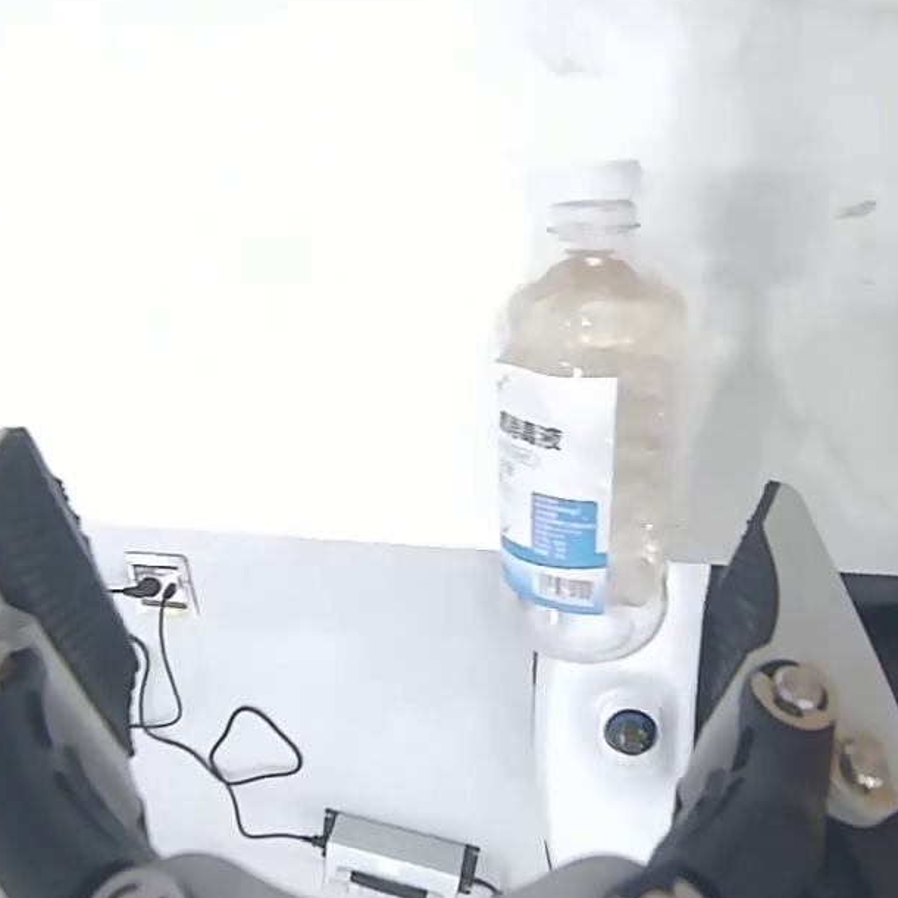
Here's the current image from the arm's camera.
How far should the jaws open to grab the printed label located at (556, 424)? approx. 4.1 cm
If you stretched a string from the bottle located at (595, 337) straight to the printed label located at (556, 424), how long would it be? approx. 3.9 cm
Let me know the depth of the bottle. approx. 25.2 cm
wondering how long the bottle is approx. 17.6 cm
